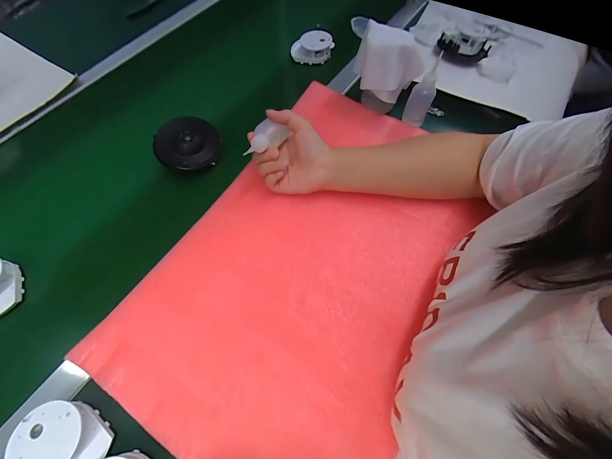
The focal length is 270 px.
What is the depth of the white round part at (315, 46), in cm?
53.6
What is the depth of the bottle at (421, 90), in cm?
42.5
